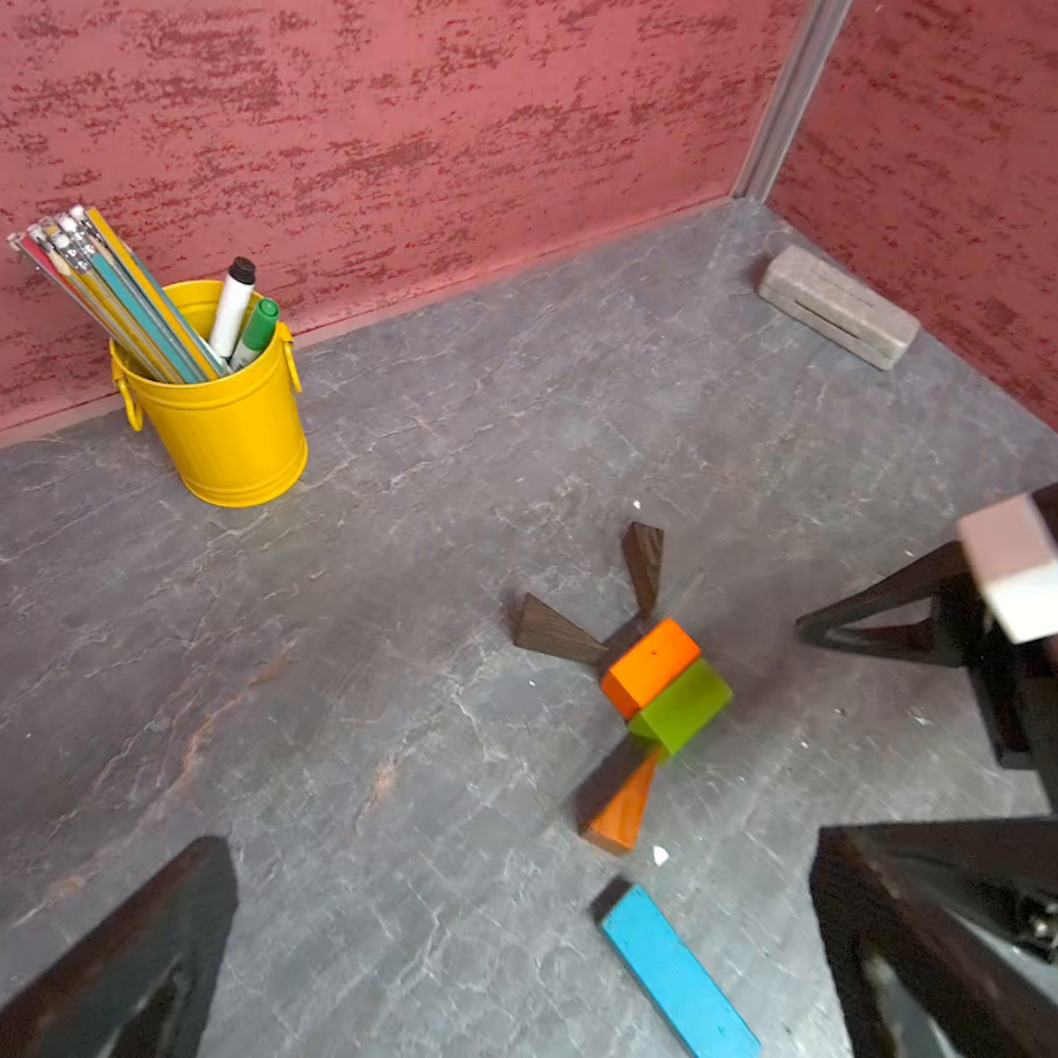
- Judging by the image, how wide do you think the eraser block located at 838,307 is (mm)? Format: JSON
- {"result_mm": 69}
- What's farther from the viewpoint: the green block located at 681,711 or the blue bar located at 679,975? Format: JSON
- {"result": "green block"}
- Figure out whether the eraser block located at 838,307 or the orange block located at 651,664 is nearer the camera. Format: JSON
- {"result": "orange block"}
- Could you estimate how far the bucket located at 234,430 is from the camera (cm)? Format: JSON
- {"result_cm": 38.3}
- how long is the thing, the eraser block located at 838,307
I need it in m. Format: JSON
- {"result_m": 0.163}
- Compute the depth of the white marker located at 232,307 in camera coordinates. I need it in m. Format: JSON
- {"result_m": 0.383}
